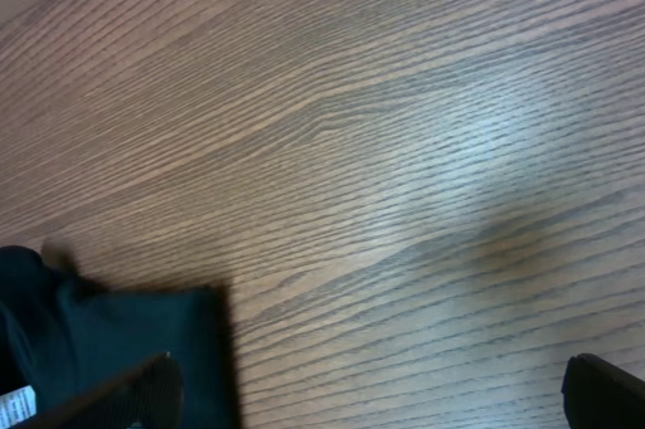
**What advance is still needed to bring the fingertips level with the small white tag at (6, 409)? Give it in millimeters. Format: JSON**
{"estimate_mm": 157}

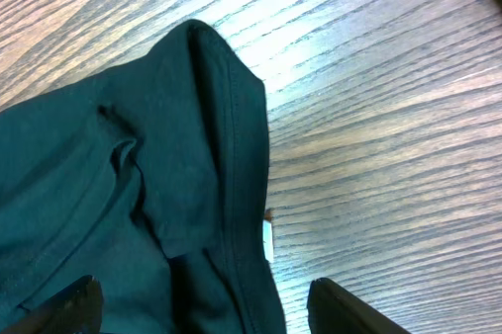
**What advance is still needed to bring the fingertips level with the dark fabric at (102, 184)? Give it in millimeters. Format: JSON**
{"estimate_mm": 101}

